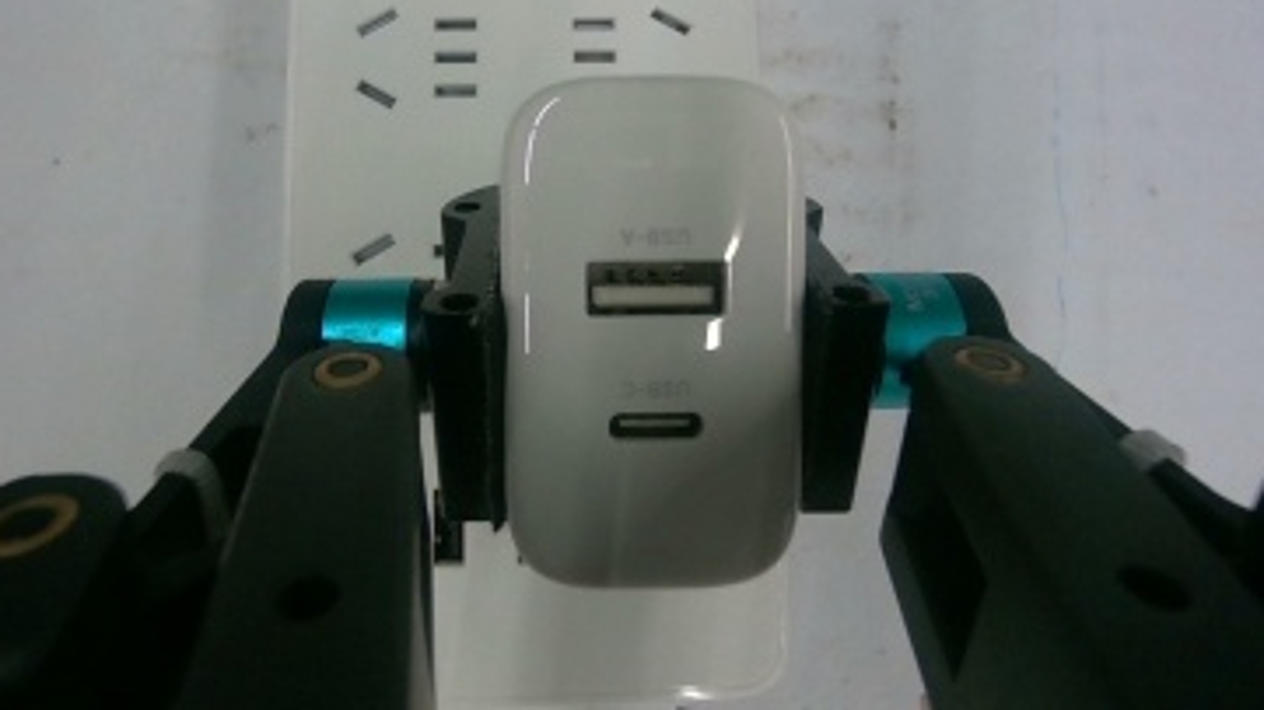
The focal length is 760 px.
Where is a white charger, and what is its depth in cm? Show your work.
Pixel: (653, 229)
Edges: (653, 78), (653, 585)
Apparent size = 585 - 78 = 507 px
True size ≈ 6.0 cm
Distance from the camera = focal length × true size / apparent size = 760 × 6.0 / 507 = 9.0 cm
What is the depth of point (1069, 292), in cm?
16.9
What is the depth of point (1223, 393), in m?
0.168
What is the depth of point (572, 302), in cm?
8.8
